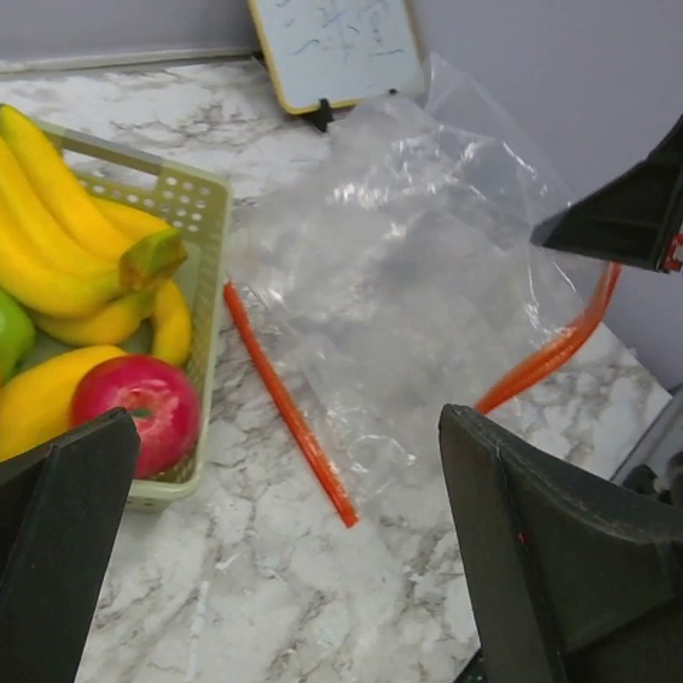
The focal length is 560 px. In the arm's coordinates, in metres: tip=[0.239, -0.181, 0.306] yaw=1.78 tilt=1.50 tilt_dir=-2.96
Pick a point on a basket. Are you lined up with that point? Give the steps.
Basket: at (189, 198)
Going straight down, the gripper lands at: (139, 613)
Error right in the picture ≈ -0.020 m, ignoring height (the point only appears right of the landing spot because of the viewpoint)
Error up in the picture ≈ 0.333 m
Picture right, in the arm's axes = (cos(yaw), sin(yaw)) = (cos(1.78), sin(1.78)) = (-0.208, 0.978)
Picture up, in the arm's axes = (-sin(yaw), cos(yaw)) = (-0.978, -0.208)
Move = error right × picture right + error up × picture up = -0.020 × (-0.208, 0.978) + 0.333 × (-0.978, -0.208) = (-0.322, -0.089) m
New position = tip + move = (0.239, -0.181) + (-0.322, -0.089) = (-0.083, -0.270) m
Length of the move = √((-0.322)² + (-0.089)²) = 0.334 m
Lined up (within 0.02 m)? 0.334 ≥ 0.02, so no
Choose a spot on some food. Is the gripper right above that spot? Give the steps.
Food: at (143, 384)
Going straight down, the gripper lands at: (139, 613)
Error right in the picture ≈ -0.031 m
Error up in the picture ≈ 0.102 m
Picture right, in the arm's axes = (cos(yaw), sin(yaw)) = (cos(1.78), sin(1.78)) = (-0.208, 0.978)
Picture up, in the arm's axes = (-sin(yaw), cos(yaw)) = (-0.978, -0.208)
Move = error right × picture right + error up × picture up = -0.031 × (-0.208, 0.978) + 0.102 × (-0.978, -0.208) = (-0.093, -0.052) m
New position = tip + move = (0.239, -0.181) + (-0.093, -0.052) = (0.146, -0.233) m
Length of the move = √((-0.093)² + (-0.052)²) = 0.107 m
Lined up (within 0.02 m)? 0.107 ≥ 0.02, so no
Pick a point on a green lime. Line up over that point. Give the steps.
Green lime: at (10, 330)
Going straight down, the gripper lands at: (139, 613)
Error right in the picture ≈ -0.118 m
Error up in the picture ≈ 0.152 m
Picture right, in the arm's axes = (cos(yaw), sin(yaw)) = (cos(1.78), sin(1.78)) = (-0.208, 0.978)
Picture up, in the arm's axes = (-sin(yaw), cos(yaw)) = (-0.978, -0.208)
Move = error right × picture right + error up × picture up = -0.118 × (-0.208, 0.978) + 0.152 × (-0.978, -0.208) = (-0.124, -0.147) m
New position = tip + move = (0.239, -0.181) + (-0.124, -0.147) = (0.115, -0.328) m
Length of the move = √((-0.124)² + (-0.147)²) = 0.192 m
Lined up already (within 0.02 m)? 0.192 ≥ 0.02, so no
